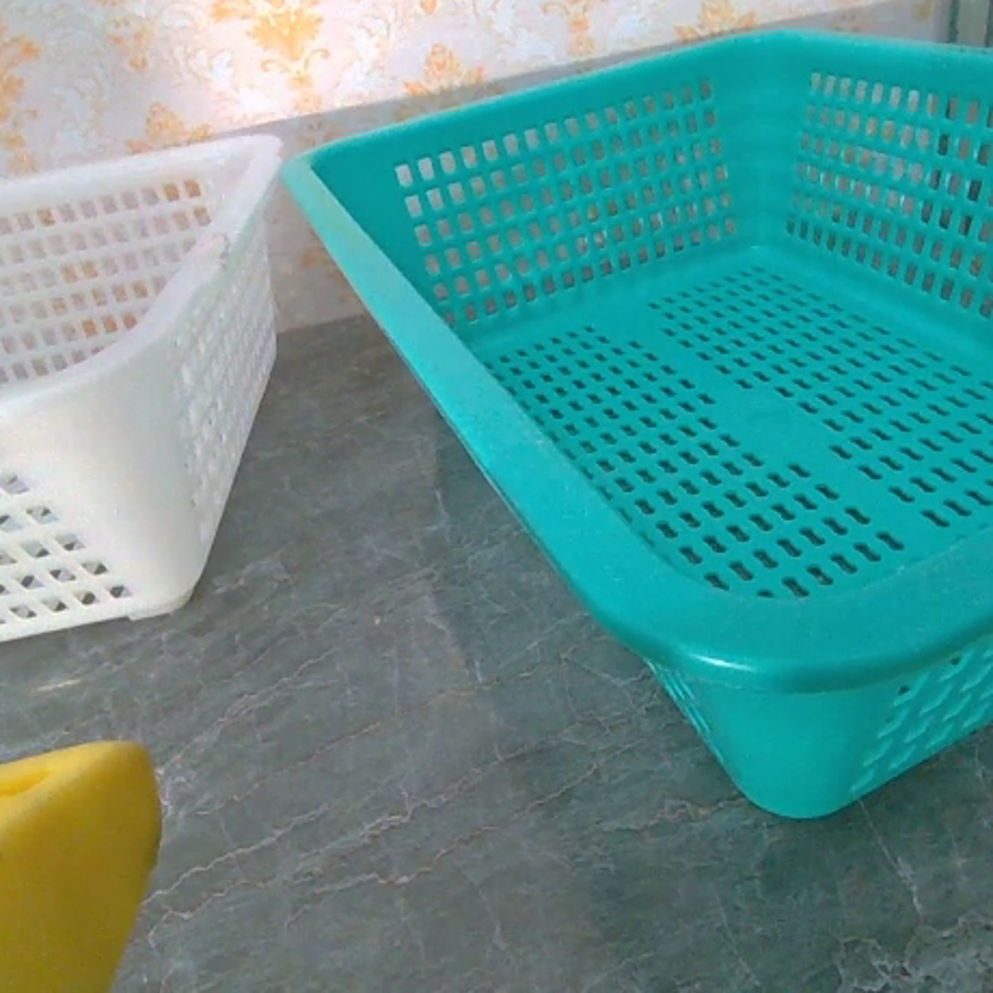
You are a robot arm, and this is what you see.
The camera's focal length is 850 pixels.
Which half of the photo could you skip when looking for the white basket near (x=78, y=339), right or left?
right
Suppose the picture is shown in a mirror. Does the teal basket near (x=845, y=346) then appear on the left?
yes
